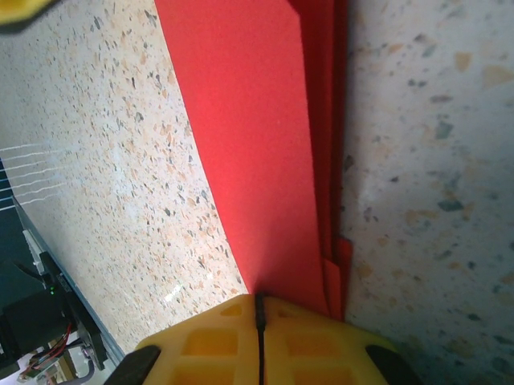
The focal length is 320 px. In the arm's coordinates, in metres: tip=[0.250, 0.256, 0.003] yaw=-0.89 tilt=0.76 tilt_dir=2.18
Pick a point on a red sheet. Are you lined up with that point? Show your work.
Red sheet: at (254, 60)
Going straight down, the gripper lands at: (266, 309)
Error right in the picture ≈ 0.001 m
Error up in the picture ≈ 0.068 m
Picture right, in the arm's axes = (cos(yaw), sin(yaw)) = (cos(-0.89), sin(-0.89)) = (0.629, -0.777)
Picture up, in the arm's axes = (-sin(yaw), cos(yaw)) = (0.777, 0.629)
Move = error right × picture right + error up × picture up = 0.001 × (0.629, -0.777) + 0.068 × (0.777, 0.629) = (0.053, 0.042) m
New position = tip + move = (0.250, 0.256) + (0.053, 0.042) = (0.303, 0.298) m
Distance to move = √(0.053² + 0.042²) = 0.068 m
Lined up (within 0.02 m)? 0.068 ≥ 0.02, so no
